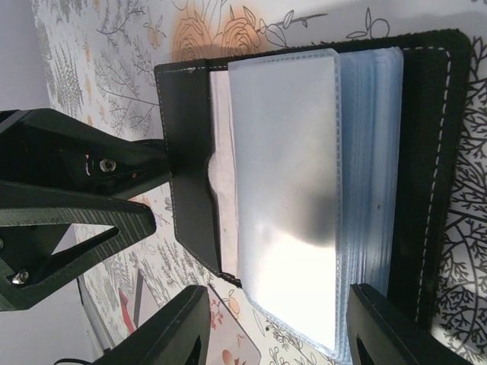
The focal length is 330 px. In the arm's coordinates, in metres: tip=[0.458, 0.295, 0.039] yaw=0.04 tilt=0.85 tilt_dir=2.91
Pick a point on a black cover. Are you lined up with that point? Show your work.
Black cover: at (437, 49)
Where the gripper would land, going straight down: (315, 284)
Gap right in the picture ≈ 0.029 m
Gap up in the picture ≈ 0.067 m
Picture right, in the arm's axes = (cos(yaw), sin(yaw)) = (cos(0.04), sin(0.04)) = (0.999, 0.040)
Picture up, in the arm's axes = (-sin(yaw), cos(yaw)) = (-0.040, 0.999)
Move = gap right × picture right + gap up × picture up = 0.029 × (0.999, 0.040) + 0.067 × (-0.040, 0.999) = (0.026, 0.068) m
New position = tip + move = (0.458, 0.295) + (0.026, 0.068) = (0.484, 0.363) m
Distance to move = √(0.026² + 0.068²) = 0.073 m
Lined up (within 0.02 m)? 0.073 ≥ 0.02, so no
